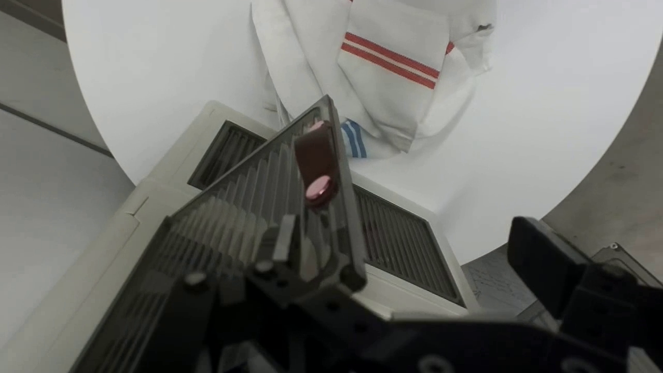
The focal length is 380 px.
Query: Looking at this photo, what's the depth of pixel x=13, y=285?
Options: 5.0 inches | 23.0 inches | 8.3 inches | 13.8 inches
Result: 23.0 inches
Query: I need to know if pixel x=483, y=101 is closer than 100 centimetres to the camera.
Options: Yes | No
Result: Yes
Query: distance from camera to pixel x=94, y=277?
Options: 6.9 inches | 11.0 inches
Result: 11.0 inches
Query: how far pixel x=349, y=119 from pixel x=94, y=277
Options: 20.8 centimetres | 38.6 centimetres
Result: 38.6 centimetres
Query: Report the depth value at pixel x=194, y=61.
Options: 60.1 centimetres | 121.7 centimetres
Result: 60.1 centimetres
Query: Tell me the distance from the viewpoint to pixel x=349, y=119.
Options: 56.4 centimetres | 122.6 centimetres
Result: 56.4 centimetres
